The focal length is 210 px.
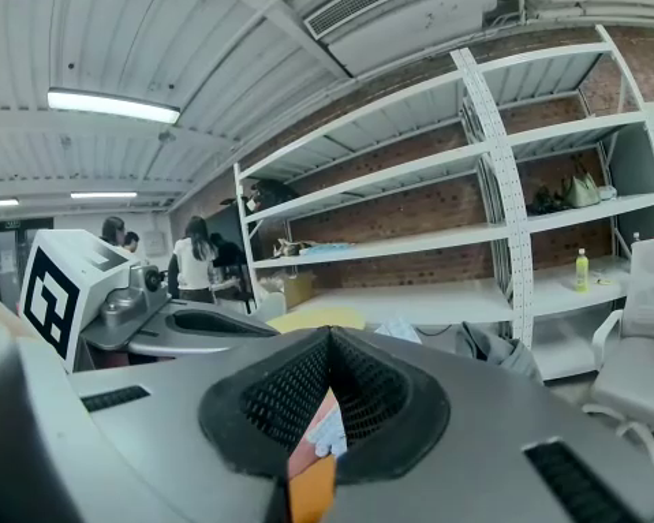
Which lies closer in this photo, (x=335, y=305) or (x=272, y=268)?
(x=335, y=305)

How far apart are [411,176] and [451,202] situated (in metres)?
0.554

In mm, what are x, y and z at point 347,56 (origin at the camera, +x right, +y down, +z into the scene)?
(163, -1664, 1194)

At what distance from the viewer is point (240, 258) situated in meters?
2.408

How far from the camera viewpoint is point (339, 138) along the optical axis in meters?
1.387

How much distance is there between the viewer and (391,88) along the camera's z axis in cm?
145.4

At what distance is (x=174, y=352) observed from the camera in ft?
0.345

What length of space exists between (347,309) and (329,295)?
0.818 m

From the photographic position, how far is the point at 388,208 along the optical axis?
1.738m

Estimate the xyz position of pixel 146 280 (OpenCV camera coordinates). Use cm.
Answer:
(-14.1, 2.0, 13.5)

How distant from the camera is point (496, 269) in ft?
4.245

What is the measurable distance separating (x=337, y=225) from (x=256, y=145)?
1.685 metres

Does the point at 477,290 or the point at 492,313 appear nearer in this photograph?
the point at 492,313

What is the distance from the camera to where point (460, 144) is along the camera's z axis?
4.232 feet

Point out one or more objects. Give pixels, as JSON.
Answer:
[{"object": "orange cloth", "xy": [310, 485]}]

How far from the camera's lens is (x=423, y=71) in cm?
125.6

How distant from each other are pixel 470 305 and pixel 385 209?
3.432ft
